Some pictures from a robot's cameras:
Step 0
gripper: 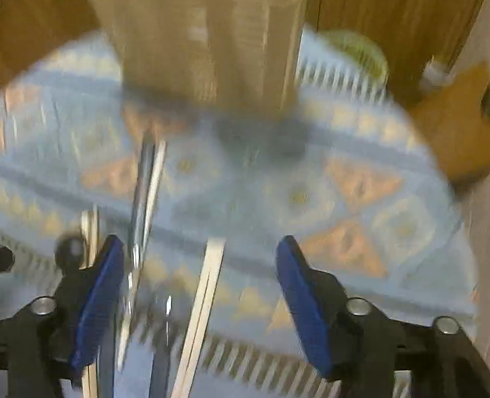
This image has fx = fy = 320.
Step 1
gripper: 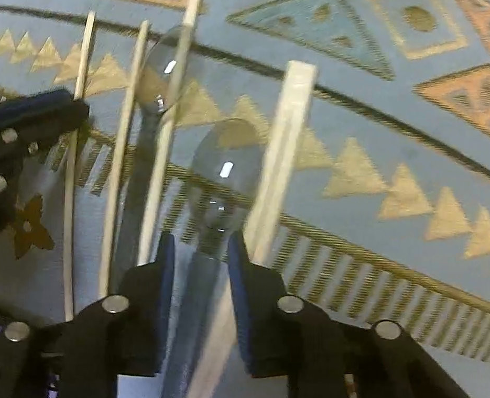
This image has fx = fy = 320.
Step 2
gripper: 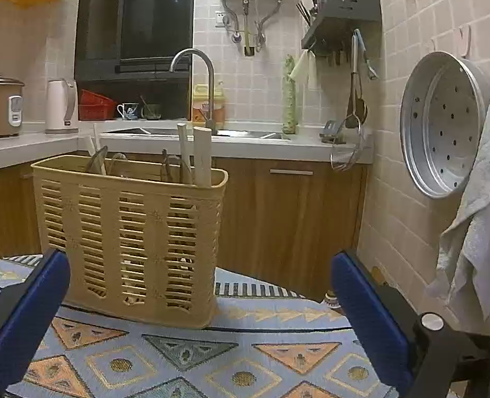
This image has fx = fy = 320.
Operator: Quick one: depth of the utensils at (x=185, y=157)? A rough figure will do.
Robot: 25 cm
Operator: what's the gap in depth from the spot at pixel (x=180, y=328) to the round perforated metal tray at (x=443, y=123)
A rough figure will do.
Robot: 26 cm
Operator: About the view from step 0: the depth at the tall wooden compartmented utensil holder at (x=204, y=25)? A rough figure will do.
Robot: 20 cm
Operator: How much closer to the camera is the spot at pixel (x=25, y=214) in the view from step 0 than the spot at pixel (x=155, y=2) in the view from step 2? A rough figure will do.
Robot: 120 cm
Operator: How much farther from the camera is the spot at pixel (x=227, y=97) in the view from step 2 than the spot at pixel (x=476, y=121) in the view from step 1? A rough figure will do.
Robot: 141 cm
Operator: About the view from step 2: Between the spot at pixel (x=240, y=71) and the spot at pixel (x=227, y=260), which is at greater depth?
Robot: the spot at pixel (x=240, y=71)
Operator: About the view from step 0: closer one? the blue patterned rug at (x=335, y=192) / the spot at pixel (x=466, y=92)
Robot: the blue patterned rug at (x=335, y=192)
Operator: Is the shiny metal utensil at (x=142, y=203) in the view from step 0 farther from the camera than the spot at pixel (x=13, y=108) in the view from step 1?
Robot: yes
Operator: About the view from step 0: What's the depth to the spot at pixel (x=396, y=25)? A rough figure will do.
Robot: 87 cm
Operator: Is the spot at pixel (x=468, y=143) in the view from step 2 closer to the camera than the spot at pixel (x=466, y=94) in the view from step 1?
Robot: no
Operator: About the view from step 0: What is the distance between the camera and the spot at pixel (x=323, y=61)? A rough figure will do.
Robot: 33 cm
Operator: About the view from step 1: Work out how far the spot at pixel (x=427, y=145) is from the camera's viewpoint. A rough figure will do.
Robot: 14 cm
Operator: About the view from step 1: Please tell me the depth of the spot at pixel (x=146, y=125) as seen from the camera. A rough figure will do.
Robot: 15 cm
